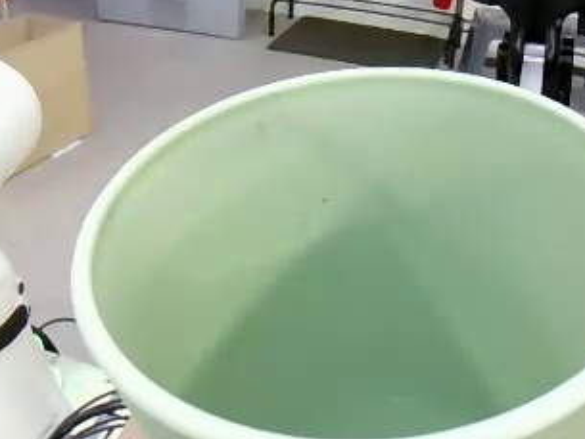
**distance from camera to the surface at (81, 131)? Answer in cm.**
282cm.

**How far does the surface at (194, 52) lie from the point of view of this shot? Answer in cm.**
364cm.

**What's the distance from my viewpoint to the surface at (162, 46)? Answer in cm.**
375cm.

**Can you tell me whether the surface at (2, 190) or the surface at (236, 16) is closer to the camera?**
The surface at (2, 190).

